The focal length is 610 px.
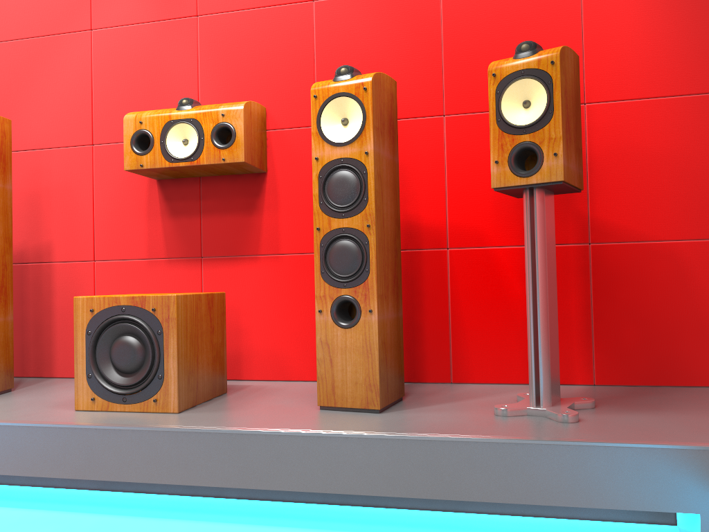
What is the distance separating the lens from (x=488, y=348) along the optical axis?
2249 millimetres

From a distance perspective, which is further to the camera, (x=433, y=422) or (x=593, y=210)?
(x=593, y=210)

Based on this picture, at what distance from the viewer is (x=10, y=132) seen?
2.36m

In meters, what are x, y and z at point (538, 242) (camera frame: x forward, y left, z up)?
(1.72, -0.52, 0.07)

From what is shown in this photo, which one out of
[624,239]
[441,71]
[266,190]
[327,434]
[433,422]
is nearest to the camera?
[327,434]

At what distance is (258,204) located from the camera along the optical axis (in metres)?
2.46

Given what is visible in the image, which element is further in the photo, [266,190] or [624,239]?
[266,190]

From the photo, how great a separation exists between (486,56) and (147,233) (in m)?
1.53

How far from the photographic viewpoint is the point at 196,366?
1.98 metres

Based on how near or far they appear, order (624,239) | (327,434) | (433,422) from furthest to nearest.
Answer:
1. (624,239)
2. (433,422)
3. (327,434)

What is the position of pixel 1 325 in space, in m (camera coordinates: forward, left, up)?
(2.28, 1.31, -0.22)

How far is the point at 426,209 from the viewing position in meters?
2.31

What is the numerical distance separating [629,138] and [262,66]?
1.42 m

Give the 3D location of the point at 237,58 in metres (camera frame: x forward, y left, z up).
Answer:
(2.50, 0.48, 0.84)

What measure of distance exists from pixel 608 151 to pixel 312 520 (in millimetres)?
1573

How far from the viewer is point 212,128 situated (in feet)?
7.43

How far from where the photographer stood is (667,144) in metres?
2.13

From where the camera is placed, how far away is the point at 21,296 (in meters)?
2.71

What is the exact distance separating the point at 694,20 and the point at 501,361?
1.36 meters

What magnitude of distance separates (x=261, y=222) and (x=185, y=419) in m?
0.93

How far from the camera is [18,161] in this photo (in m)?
2.72

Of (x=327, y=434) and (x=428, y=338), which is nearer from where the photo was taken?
(x=327, y=434)

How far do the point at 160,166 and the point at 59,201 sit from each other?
67 centimetres
